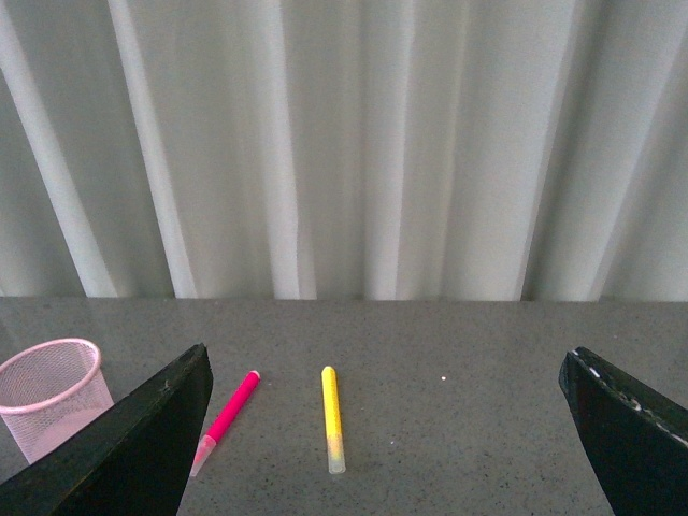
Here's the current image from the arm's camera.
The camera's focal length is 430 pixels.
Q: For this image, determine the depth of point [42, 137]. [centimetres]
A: 52.7 centimetres
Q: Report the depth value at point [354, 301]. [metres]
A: 0.645 metres
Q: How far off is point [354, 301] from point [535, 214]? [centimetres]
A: 28.1 centimetres
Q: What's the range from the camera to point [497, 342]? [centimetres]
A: 55.1 centimetres
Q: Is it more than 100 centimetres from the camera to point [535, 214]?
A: no
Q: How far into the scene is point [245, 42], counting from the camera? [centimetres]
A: 50.1 centimetres
